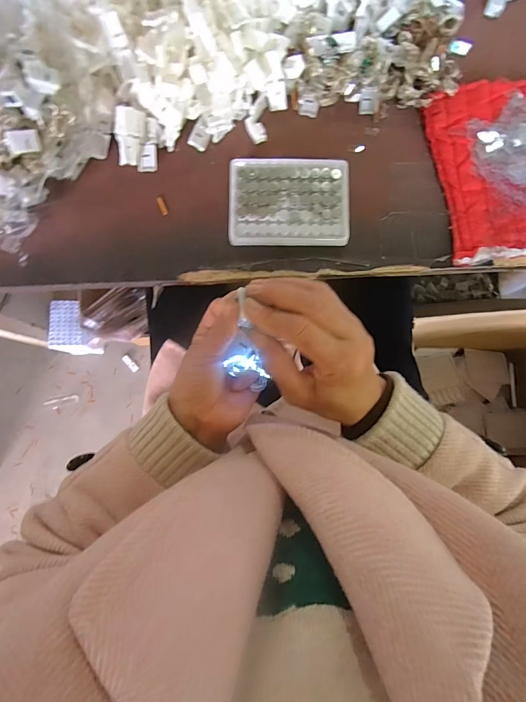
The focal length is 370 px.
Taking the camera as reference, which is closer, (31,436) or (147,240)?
(147,240)

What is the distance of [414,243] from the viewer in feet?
1.382

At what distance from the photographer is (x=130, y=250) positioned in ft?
1.367

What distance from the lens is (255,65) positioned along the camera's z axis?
0.398m

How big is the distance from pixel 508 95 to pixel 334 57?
21.2 cm

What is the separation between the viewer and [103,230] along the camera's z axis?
1.348ft

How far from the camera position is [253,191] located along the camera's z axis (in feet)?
1.341

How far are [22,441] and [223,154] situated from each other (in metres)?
1.059

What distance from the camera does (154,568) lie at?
20.2 cm

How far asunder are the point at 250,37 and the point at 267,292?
1.066 feet

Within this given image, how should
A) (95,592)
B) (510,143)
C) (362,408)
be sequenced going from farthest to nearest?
(510,143) > (362,408) > (95,592)

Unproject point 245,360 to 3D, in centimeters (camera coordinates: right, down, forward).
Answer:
(-1.4, 0.8, 28.9)

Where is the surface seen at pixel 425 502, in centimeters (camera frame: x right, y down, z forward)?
(10.2, 9.5, 23.4)

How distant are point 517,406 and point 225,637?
1.100 m

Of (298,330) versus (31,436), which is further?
(31,436)

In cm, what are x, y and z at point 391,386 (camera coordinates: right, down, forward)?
(10.8, 3.0, 31.3)

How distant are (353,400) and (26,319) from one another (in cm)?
125.9

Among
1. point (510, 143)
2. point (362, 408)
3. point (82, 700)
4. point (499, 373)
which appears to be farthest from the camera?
point (499, 373)

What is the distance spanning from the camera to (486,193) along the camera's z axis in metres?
0.422

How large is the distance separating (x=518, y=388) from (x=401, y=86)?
2.922ft

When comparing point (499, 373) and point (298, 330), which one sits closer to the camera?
point (298, 330)

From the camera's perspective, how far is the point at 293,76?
0.420 m

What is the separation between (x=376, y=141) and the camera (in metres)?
0.433
